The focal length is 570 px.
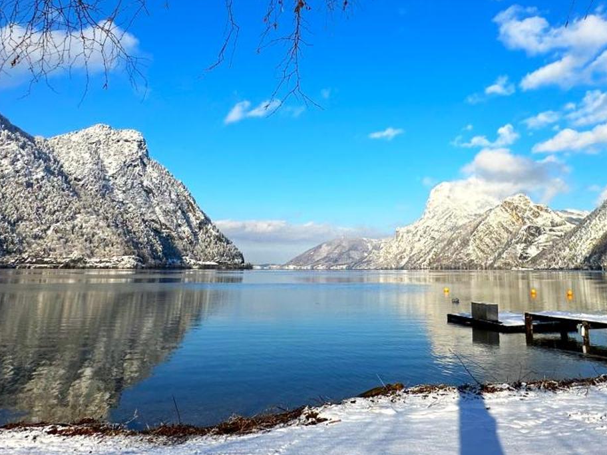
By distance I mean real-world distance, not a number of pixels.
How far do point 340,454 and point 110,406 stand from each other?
11.8 meters

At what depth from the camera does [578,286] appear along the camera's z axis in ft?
251

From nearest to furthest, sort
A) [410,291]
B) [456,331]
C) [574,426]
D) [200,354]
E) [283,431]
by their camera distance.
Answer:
[574,426]
[283,431]
[200,354]
[456,331]
[410,291]

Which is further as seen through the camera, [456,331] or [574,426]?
[456,331]

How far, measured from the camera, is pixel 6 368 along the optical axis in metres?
22.1

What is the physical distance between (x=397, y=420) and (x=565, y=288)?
72490 mm

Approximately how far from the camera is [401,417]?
8.66 m

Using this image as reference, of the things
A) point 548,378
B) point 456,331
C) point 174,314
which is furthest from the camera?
point 174,314

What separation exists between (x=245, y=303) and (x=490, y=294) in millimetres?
29320

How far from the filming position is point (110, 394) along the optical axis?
712 inches

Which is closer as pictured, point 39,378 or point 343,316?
point 39,378

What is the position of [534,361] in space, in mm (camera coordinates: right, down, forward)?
(9277, 5180, 22242)

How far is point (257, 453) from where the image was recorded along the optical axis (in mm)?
6730

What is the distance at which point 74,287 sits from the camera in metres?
75.3

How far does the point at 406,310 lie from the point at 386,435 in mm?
40289

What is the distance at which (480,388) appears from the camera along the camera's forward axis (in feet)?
36.9

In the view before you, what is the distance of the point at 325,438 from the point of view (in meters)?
7.38

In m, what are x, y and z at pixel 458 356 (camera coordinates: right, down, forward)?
(6.58, 5.14, 23.55)

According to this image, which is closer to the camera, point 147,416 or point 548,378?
point 147,416

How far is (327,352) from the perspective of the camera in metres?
25.4

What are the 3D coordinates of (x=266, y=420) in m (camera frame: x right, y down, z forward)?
(-0.48, 3.13, 10.28)

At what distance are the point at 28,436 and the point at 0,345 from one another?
19.1 meters

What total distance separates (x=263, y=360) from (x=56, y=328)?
49.0 ft
